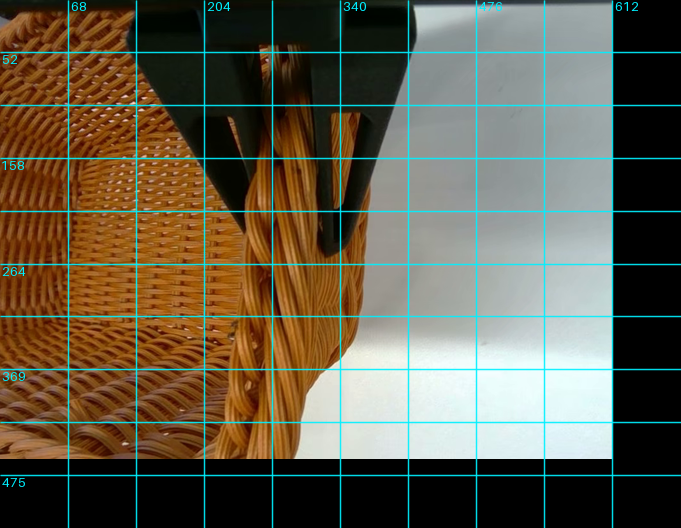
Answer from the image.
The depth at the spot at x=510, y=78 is 24.6 cm.
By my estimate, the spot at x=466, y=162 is 25.6 cm from the camera.
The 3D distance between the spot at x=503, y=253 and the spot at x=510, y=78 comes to 10.9 cm.
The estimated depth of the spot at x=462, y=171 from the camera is 25.7 cm.
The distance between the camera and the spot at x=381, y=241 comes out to 28.1 cm.
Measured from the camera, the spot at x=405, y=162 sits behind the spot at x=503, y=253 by 4.0 cm.
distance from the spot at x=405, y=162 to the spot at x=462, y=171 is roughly 4.0 cm
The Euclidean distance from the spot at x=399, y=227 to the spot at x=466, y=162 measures 6.0 cm.
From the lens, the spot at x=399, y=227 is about 27.5 cm away.
